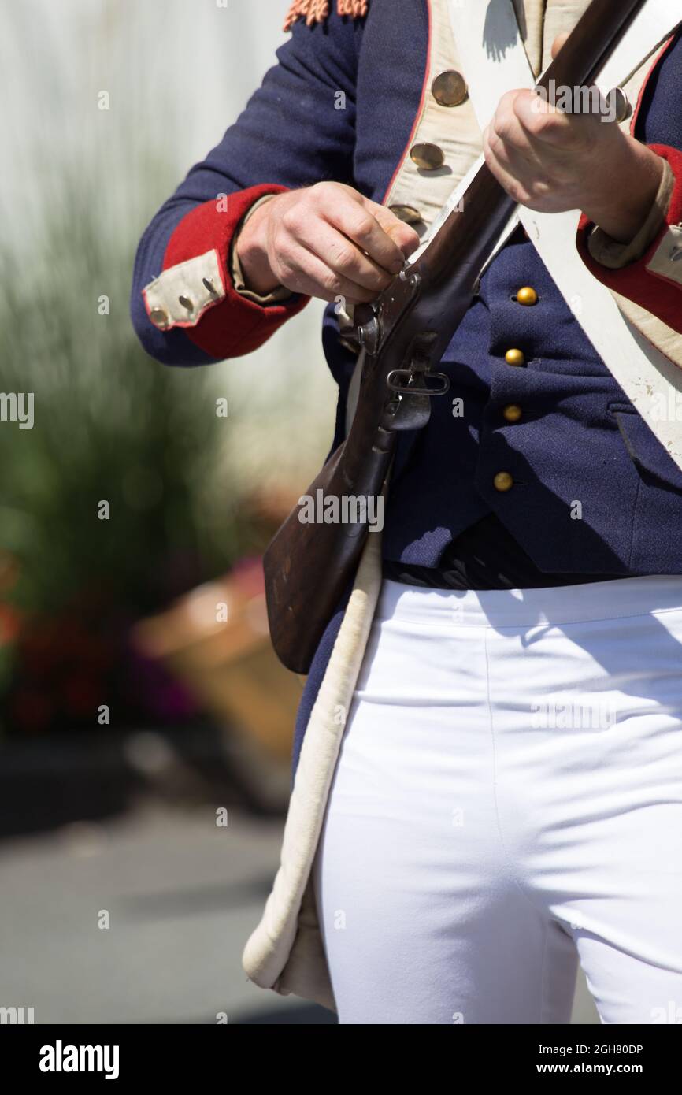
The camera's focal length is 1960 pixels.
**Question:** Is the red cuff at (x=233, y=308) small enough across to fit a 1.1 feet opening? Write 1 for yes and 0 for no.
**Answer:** 1

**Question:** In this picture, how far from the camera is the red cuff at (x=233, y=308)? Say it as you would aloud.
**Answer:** Five feet

